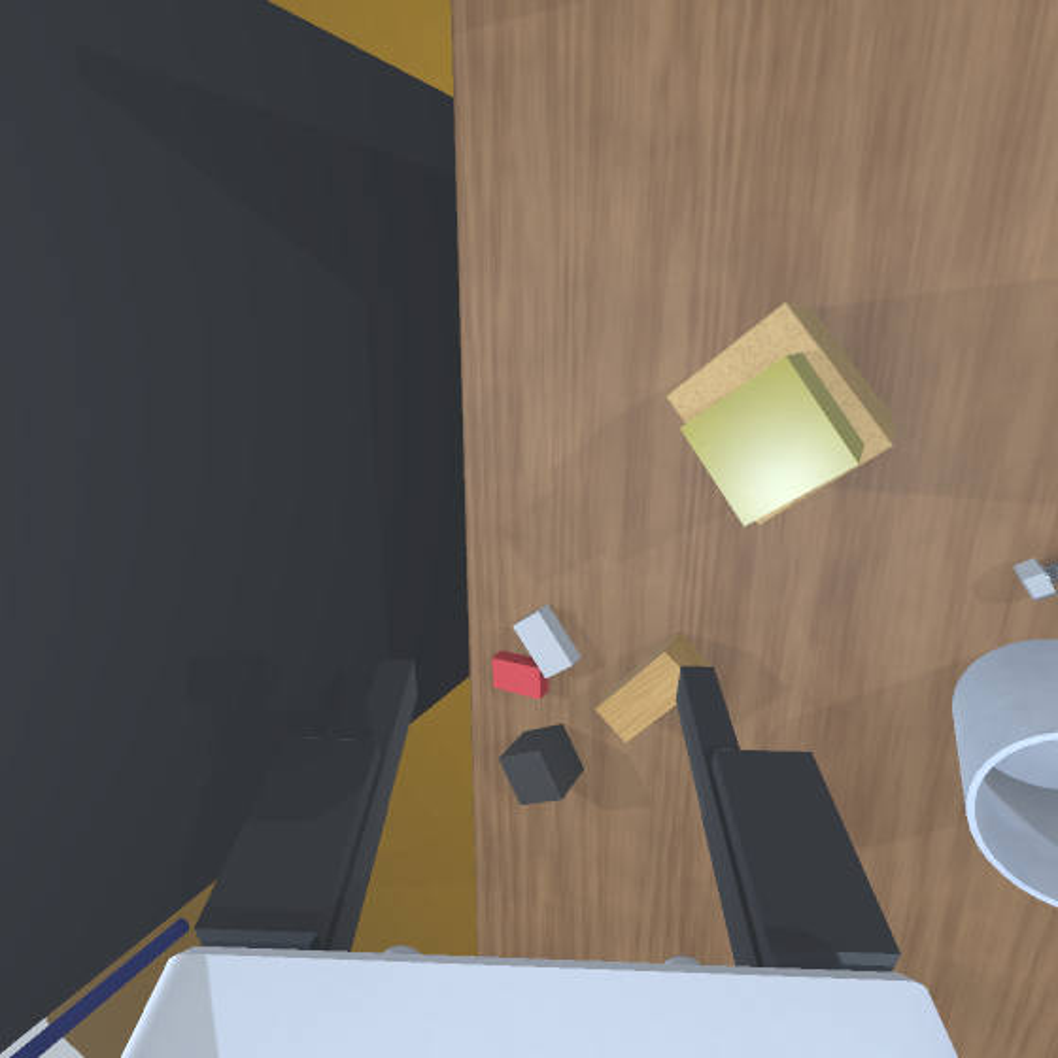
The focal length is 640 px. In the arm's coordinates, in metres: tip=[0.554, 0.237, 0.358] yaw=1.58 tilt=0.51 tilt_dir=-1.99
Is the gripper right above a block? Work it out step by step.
Block: pixel (773, 439)
Spot straight below the gripper: (766, 461)
Error right in the picture: about 0.022 m
Error up in the picture: about 0.036 m
Picture right, in the arm's axes = (cos(yaw), sin(yaw)) = (cos(1.58), sin(1.58)) = (-0.009, 1.000)
Picture up, in the arm's axes = (-sin(yaw), cos(yaw)) = (-1.000, -0.009)
Move = error right * picture right + error up * picture up = 0.022 * (-0.009, 1.000) + 0.036 * (-1.000, -0.009) = (-0.036, 0.022) m
Target = tip + move = (0.554, 0.237) + (-0.036, 0.022) = (0.518, 0.259) m
Distance to move = sqrt((-0.036)^2 + 0.022^2) = 0.042 m
Lined up (within 0.02 m)? 0.042 >= 0.02, so no
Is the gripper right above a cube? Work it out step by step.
Cube: pixel (541, 766)
Spot straight below the gripper: (766, 461)
Error right in the picture: about -0.126 m
Error up in the picture: about -0.236 m
Picture right, in the arm's axes = (cos(yaw), sin(yaw)) = (cos(1.58), sin(1.58)) = (-0.009, 1.000)
Picture up, in the arm's axes = (-sin(yaw), cos(yaw)) = (-1.000, -0.009)
Move = error right * picture right + error up * picture up = -0.126 * (-0.009, 1.000) + (-0.236) * (-1.000, -0.009) = (0.237, -0.124) m
Target = tip + move = (0.554, 0.237) + (0.237, -0.124) = (0.791, 0.113) m
Distance to move = sqrt(0.237^2 + (-0.124)^2) = 0.267 m
Lined up (within 0.02 m)? 0.267 >= 0.02, so no
